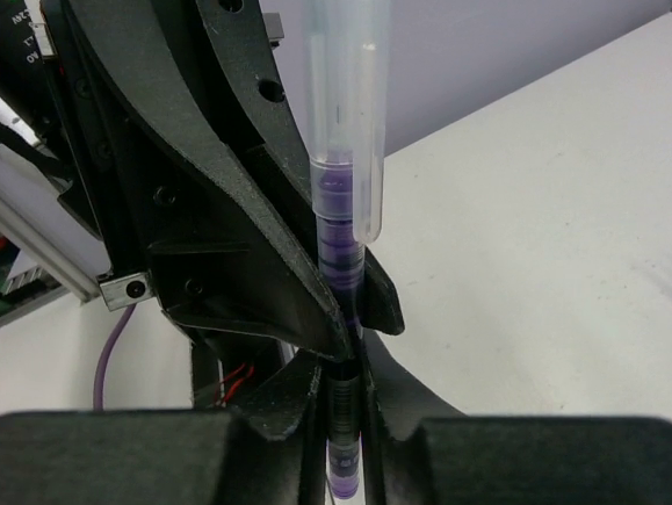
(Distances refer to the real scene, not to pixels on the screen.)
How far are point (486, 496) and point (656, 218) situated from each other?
1.691ft

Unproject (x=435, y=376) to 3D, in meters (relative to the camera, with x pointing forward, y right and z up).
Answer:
(0.415, 0.092, -0.115)

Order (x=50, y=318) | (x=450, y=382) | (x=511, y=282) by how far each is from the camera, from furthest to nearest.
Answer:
(x=50, y=318)
(x=511, y=282)
(x=450, y=382)

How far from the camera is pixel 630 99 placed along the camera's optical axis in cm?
57.9

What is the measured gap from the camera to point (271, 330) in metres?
0.12

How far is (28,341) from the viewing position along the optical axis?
720mm

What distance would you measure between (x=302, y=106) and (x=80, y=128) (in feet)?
1.84

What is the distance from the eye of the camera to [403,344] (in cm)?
45.4

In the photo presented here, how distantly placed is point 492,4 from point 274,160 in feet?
2.19

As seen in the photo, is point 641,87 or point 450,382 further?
point 641,87

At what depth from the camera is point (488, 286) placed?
1.521ft

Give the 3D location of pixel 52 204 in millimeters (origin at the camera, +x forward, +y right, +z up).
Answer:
(657, -402, 67)

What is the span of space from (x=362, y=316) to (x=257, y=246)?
0.100 feet

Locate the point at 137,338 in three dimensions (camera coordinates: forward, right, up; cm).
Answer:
(61.4, -26.6, -11.5)

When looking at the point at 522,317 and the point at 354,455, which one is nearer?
the point at 354,455

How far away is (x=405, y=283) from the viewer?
509 millimetres

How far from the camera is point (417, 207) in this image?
1.946ft

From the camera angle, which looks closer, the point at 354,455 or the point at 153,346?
the point at 354,455

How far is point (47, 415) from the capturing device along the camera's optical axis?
0.03 meters

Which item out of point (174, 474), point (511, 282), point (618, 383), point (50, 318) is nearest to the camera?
point (174, 474)

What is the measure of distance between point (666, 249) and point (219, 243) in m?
0.45

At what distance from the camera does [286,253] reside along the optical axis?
0.336ft

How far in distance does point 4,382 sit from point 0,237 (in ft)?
2.54
